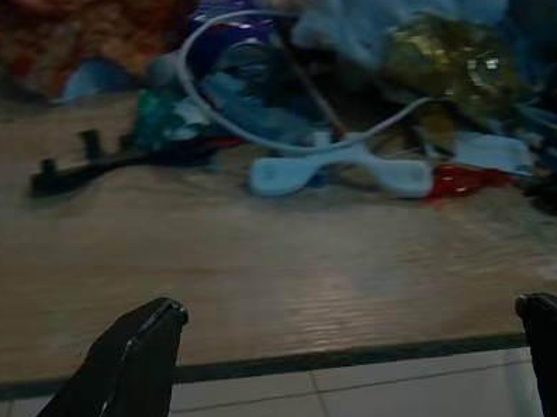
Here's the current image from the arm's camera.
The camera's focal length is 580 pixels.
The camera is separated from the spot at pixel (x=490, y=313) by 0.258 meters.
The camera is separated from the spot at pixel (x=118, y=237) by 0.295 meters.
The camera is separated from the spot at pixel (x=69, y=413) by 0.074 meters.
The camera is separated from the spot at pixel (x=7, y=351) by 0.230 meters.
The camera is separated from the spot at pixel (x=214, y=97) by 0.391 meters.
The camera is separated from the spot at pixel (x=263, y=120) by 0.383 meters.
